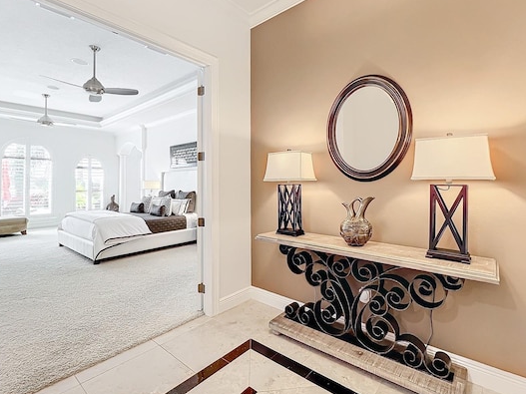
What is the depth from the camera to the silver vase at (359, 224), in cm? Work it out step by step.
Edge pixels: (358, 197), (355, 246)
True span parallel to the image plane ≈ 34.2 cm
Span in pixels = √((358 - 355)² + (246 - 197)²) = 49 px
Focal length ≈ 270 px
Depth = focal length · true span / span in pixels = 270 · 34.2 / 49 = 188.4 cm
